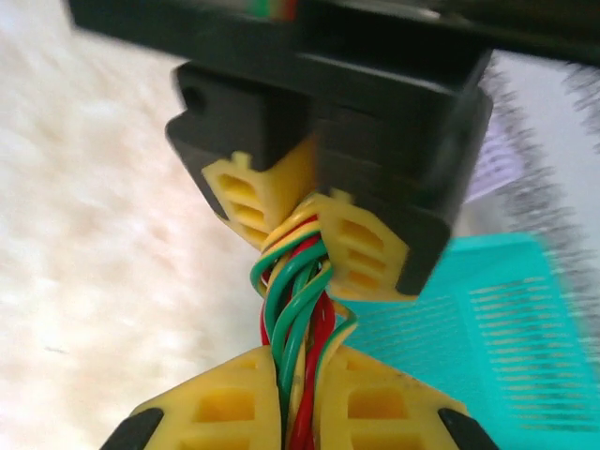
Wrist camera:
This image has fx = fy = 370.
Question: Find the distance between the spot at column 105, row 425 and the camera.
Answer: 24.7 cm

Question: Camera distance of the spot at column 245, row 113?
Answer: 6.4 cm

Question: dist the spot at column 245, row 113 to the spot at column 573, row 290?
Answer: 57.7 cm

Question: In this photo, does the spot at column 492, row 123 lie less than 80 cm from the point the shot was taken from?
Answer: Yep

